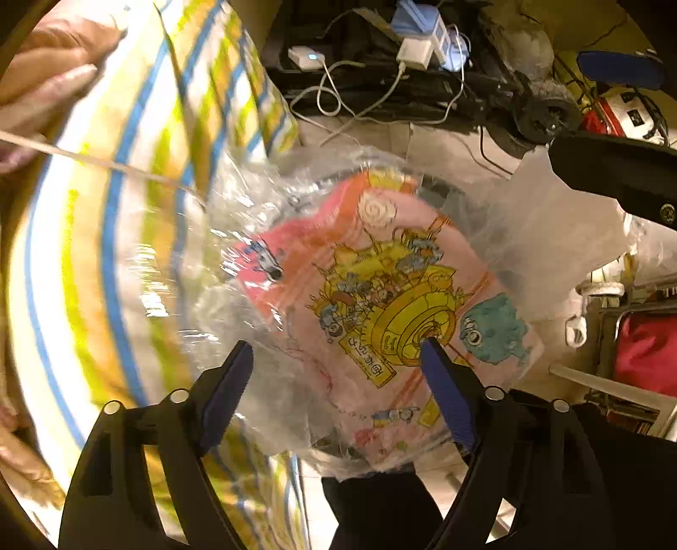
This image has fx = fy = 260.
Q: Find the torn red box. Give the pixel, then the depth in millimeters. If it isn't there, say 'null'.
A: null
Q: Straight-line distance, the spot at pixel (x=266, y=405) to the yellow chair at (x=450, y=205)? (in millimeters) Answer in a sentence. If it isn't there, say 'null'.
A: null
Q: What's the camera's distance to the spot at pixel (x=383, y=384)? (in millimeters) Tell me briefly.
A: Somewhere near 154 millimetres.
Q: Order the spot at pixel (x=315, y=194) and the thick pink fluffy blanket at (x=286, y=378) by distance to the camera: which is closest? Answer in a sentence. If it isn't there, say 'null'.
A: null
